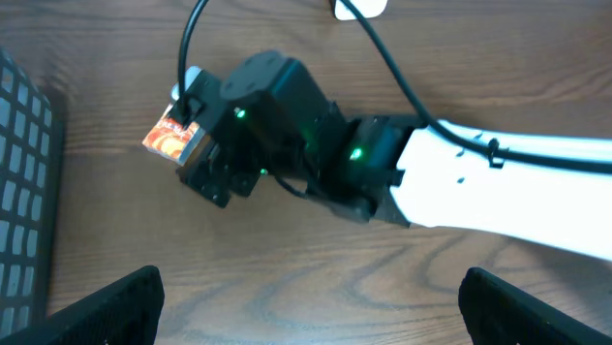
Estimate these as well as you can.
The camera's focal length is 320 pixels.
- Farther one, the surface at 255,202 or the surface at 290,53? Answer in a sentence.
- The surface at 290,53 is further.
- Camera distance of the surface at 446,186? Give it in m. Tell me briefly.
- 0.217 m.
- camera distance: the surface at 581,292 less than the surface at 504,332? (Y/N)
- N
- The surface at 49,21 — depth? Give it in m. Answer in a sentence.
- It's roughly 0.459 m from the lens.
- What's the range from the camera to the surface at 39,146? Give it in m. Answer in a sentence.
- It's roughly 0.336 m from the lens.
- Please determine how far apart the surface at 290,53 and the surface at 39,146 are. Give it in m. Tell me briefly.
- Just about 0.340 m.
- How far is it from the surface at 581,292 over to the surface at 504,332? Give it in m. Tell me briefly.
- Roughly 0.481 m.
